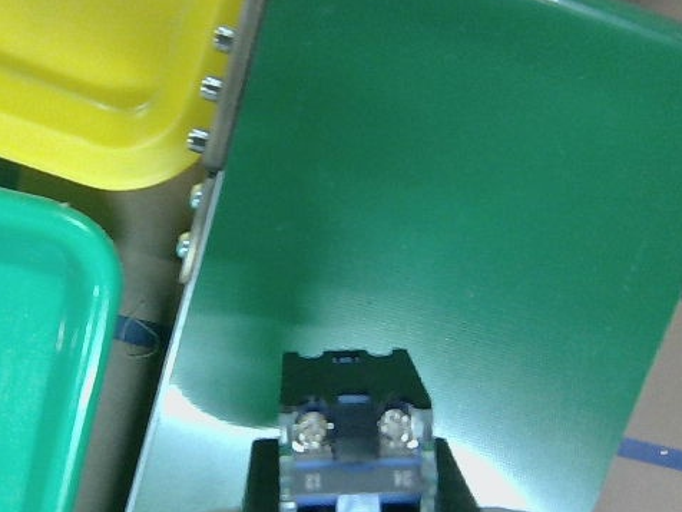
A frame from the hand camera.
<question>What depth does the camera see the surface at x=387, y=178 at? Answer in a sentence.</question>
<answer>Looking through the camera, the surface at x=387, y=178 is about 189 mm away.</answer>
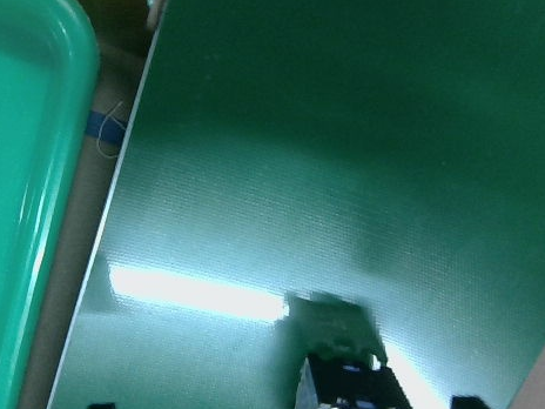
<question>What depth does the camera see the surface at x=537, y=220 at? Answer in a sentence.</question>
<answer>Looking through the camera, the surface at x=537, y=220 is about 171 mm away.</answer>
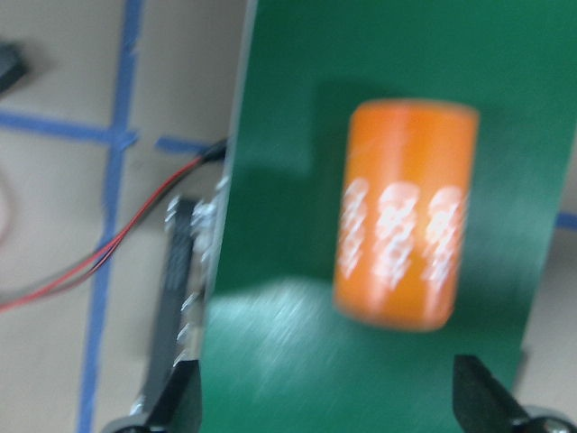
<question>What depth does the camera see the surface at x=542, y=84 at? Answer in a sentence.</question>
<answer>Looking through the camera, the surface at x=542, y=84 is about 188 mm away.</answer>
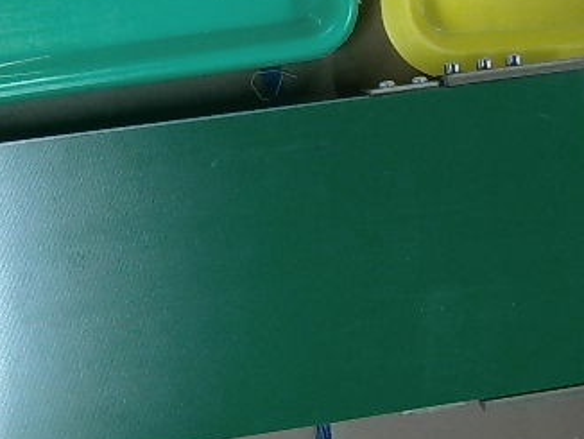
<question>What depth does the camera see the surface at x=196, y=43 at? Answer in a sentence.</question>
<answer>Looking through the camera, the surface at x=196, y=43 is about 424 mm away.</answer>
